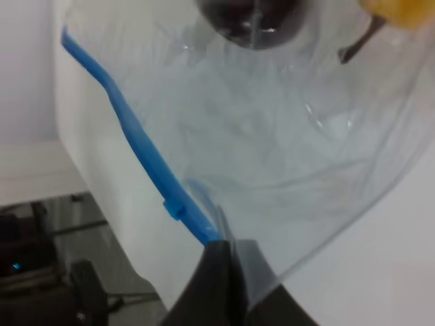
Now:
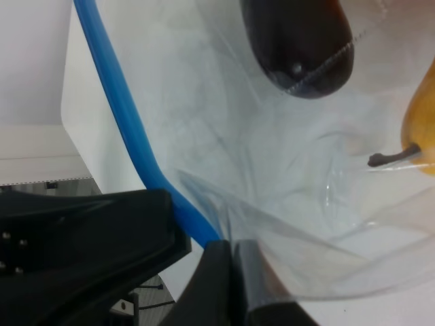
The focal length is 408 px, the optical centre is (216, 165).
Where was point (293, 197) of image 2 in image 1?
[256, 197]
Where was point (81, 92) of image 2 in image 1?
[71, 107]
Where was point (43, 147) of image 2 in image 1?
[56, 162]
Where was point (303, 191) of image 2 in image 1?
[264, 191]
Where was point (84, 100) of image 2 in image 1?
[75, 115]
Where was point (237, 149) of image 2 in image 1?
[204, 152]
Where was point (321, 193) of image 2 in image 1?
[280, 192]
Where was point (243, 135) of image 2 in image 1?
[208, 138]
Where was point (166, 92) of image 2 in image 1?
[139, 100]
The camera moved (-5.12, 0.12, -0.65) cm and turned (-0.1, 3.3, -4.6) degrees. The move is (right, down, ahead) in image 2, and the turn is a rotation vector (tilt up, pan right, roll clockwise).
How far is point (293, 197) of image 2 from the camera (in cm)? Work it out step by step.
Match in image 1: (256, 197)
Lens distortion: small
Without the rotation = (256, 197) rotated by (0.1, -3.3, 4.6) degrees = (230, 198)
Parallax in x = 230 - 293 = -63 px
Pixels from centre = 230 - 216 = 14 px
Depth = (focal length * move right - pixels from centre * move ahead) / parallax = (408 * (-5.12) - 14 * (-0.65)) / (-63) = (-2088.96 - (-9.1)) / (-63) = -2079.86 / (-63) = 33.0 cm
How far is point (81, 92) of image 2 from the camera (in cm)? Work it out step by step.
Match in image 1: (71, 107)
Lens distortion: small
Without the rotation = (71, 107) rotated by (0.1, -3.3, 4.6) degrees = (49, 92)
Parallax in x = 49 - 81 = -32 px
Pixels from centre = 49 - 216 = -167 px
Depth = (focal length * move right - pixels from centre * move ahead) / parallax = (408 * (-5.12) - (-167) * (-0.65)) / (-32) = (-2088.96 - 108.55) / (-32) = -2197.51 / (-32) = 68.7 cm
